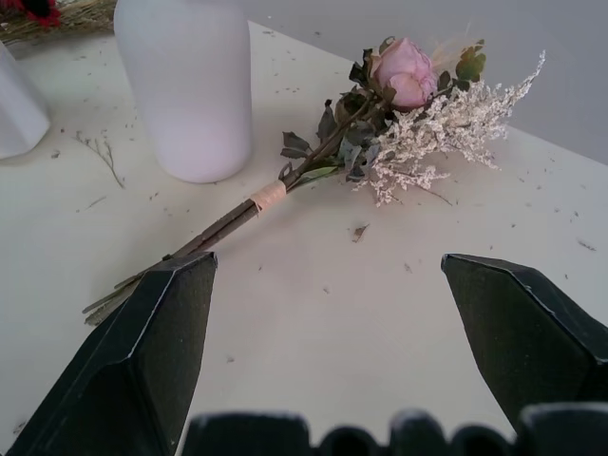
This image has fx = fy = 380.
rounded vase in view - Yes.
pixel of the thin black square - Not found.
